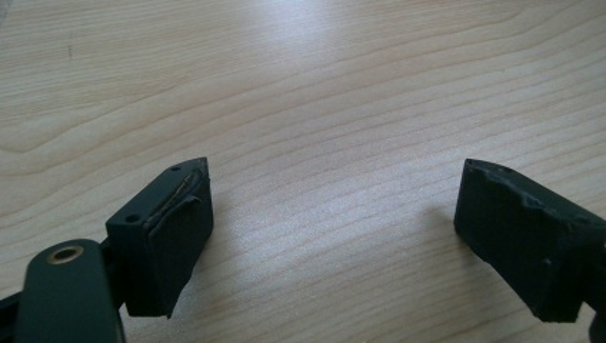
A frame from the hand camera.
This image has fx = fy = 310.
How far would I have to move to get from pixel x=395, y=309 to pixel x=308, y=285 in a straight line, in millimetres?
Answer:
about 26 millimetres
Pixel x=308, y=285 vs pixel x=550, y=130: is the first one farther from the camera? Return a boolean.
Answer:
false
whats closer to the camera pixel x=123, y=13 or pixel x=395, y=309
Answer:
pixel x=395, y=309
